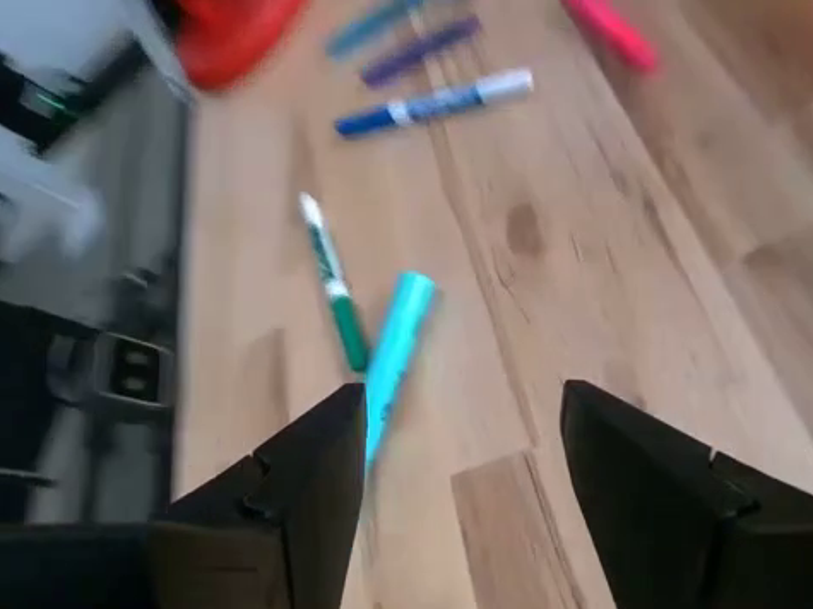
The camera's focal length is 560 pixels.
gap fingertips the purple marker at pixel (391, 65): 32.0 cm.
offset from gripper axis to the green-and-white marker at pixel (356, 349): Left: 4.2 cm, then down: 6.8 cm.
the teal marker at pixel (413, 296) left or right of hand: Left.
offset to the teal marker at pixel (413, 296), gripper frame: Left: 1.3 cm, then down: 3.6 cm, then forward: 16.3 cm.
